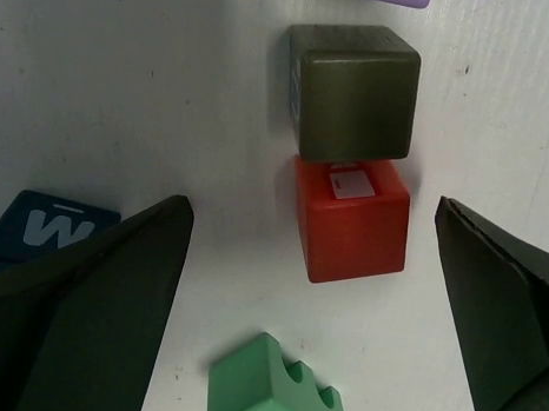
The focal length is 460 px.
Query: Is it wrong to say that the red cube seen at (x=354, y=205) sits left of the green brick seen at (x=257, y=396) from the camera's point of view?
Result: Yes.
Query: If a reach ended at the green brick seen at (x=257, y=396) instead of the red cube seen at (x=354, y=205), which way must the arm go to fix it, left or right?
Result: Right.
